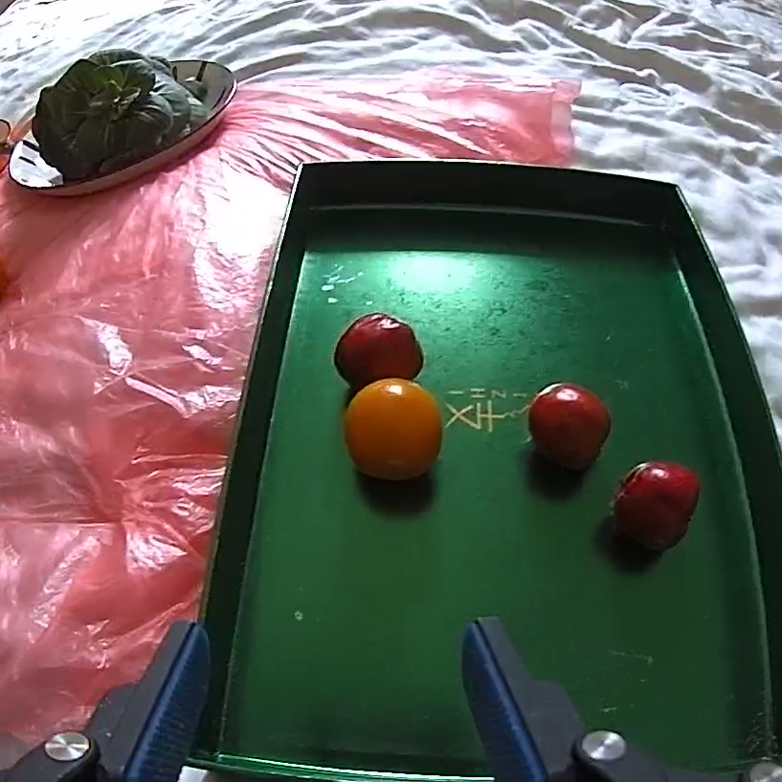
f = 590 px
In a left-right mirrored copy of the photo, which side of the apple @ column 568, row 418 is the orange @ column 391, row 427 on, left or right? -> Right.
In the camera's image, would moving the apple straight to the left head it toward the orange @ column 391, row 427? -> Yes.
